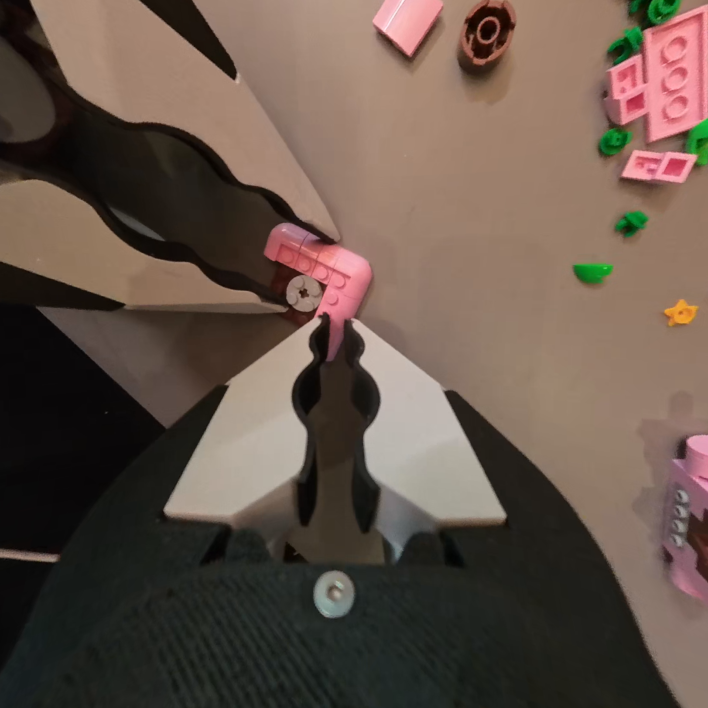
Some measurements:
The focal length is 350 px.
the surface at (676, 466) depth value: 159 mm
the surface at (689, 92) distance from viewpoint: 116 mm
the surface at (57, 535) z-depth: 160 mm
the surface at (250, 154) depth: 104 mm
front-most of the surface at (393, 363), the surface at (18, 679): The surface at (18, 679)
depth to the surface at (667, 532): 171 mm
